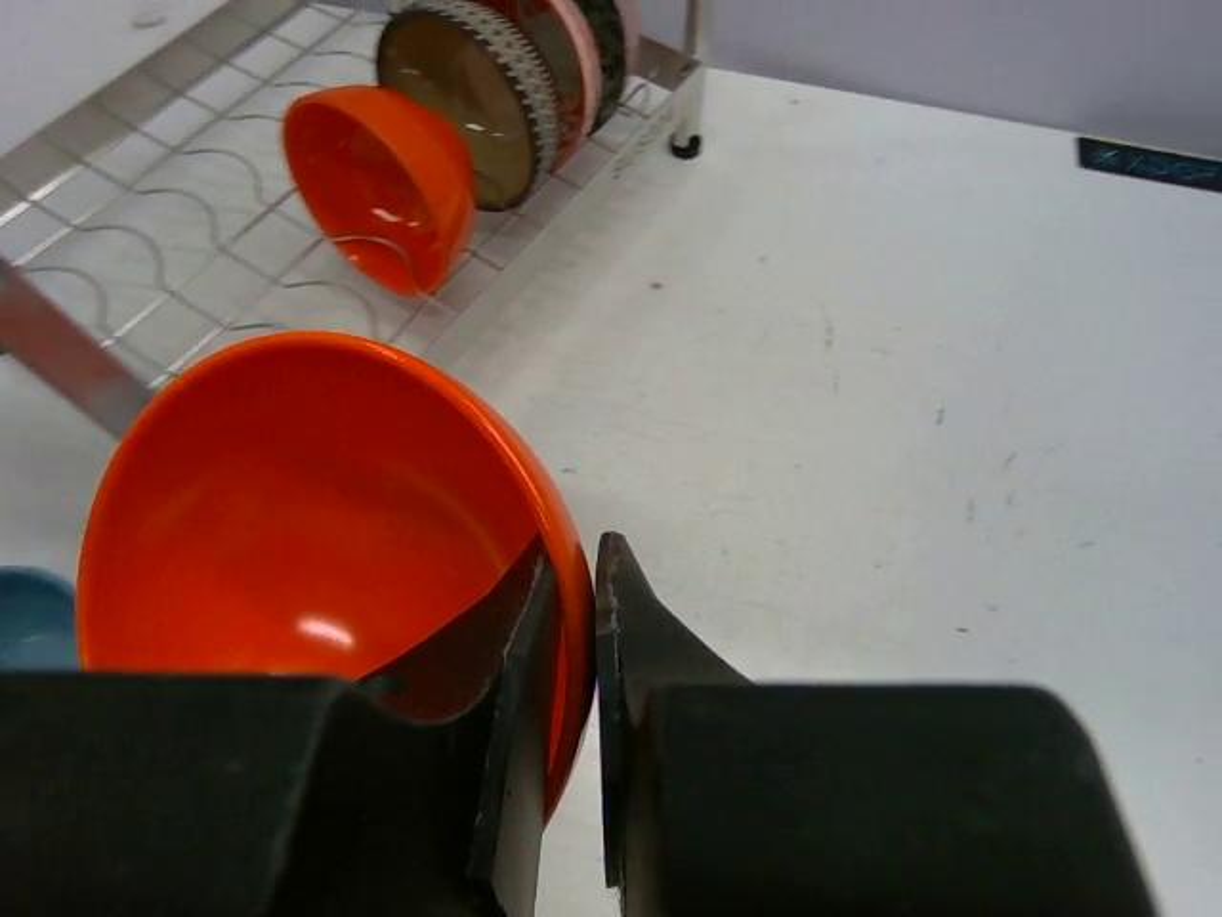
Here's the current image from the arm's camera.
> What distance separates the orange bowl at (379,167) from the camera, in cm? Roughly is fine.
41
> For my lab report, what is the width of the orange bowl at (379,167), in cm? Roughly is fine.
11
